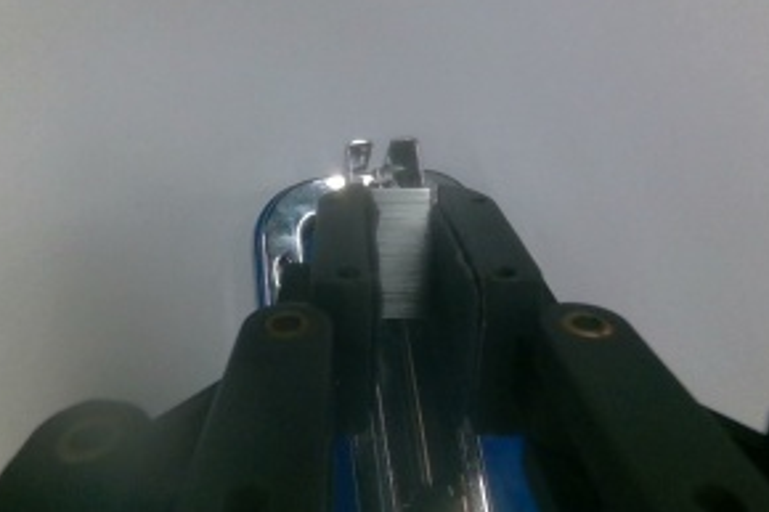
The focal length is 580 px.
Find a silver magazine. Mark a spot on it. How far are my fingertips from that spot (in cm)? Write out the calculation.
Where the fingertips would meet: pixel (394, 231), depth ≈ 11.2 cm
Silver magazine: pixel (399, 245), depth ≈ 9.9 cm
Forward = object depth - fingertip depth = 9.9 - 11.2 = -1.3 cm
Right of the fingertips ≈ 0.0 cm
Down from the fingertips ≈ 0.2 cm
Distance = sqrt(forward^2 + right^2 + down^2) = sqrt((-1.3)^2 + 0.0^2 + 0.2^2) = 1.3 cm
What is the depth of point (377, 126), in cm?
16.5
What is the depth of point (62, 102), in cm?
16.3
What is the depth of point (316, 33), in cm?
17.7
